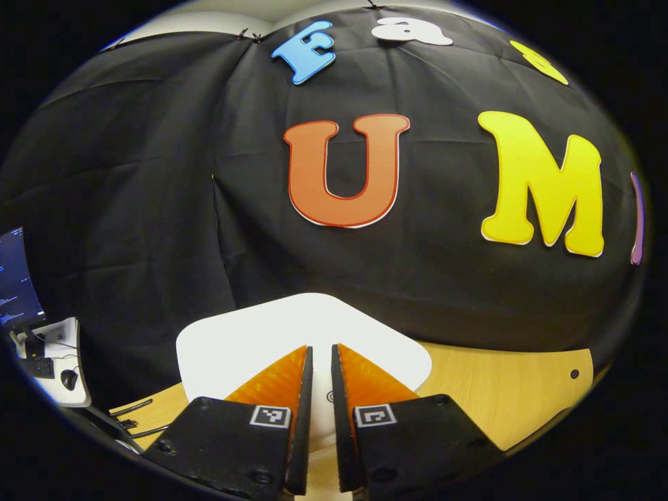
Q: How much distance separates the camera from the surface at (236, 397)?
A: 7.2 cm
Q: distance camera the surface at (169, 289)
A: 55.8 cm
Q: which one is more distant the surface at (437, 302) or the surface at (221, 221)
A: The surface at (221, 221)
Q: Relative to the camera, is the surface at (156, 154) nearer than the surface at (463, 374)?
A: No
Q: Estimate the distance between the camera and the surface at (167, 383).
A: 54.3 cm
Q: Measure the surface at (437, 302) to the surface at (221, 221), straight line.
A: 64.9 cm
Q: How much is the distance from the surface at (236, 397) to the surface at (169, 289)?
A: 68.6 cm
